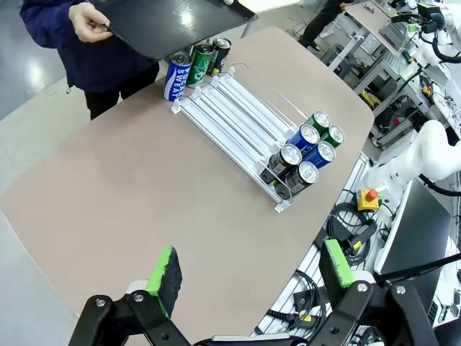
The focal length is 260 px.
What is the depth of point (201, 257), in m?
0.525
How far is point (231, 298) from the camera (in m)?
0.508
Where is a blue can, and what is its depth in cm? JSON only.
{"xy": [322, 154], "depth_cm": 56.0}
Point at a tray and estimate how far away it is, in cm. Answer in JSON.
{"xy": [157, 27], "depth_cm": 50.4}
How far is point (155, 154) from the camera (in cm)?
58.3
